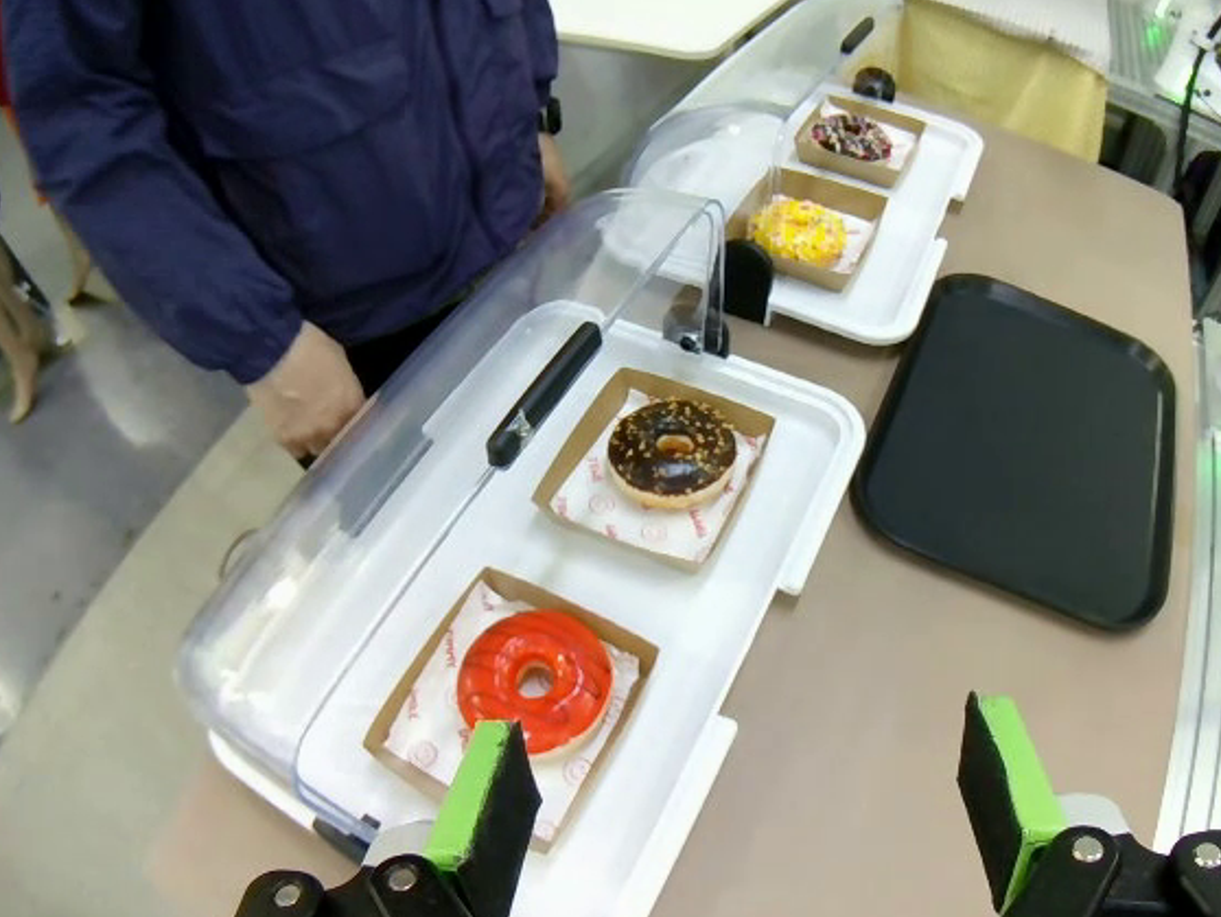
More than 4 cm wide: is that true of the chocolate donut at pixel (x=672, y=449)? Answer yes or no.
yes
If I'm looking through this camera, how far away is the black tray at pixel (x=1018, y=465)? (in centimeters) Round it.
61 cm
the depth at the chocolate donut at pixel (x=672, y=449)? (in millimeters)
574 mm
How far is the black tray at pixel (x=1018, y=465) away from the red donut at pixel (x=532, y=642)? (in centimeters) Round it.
41 cm
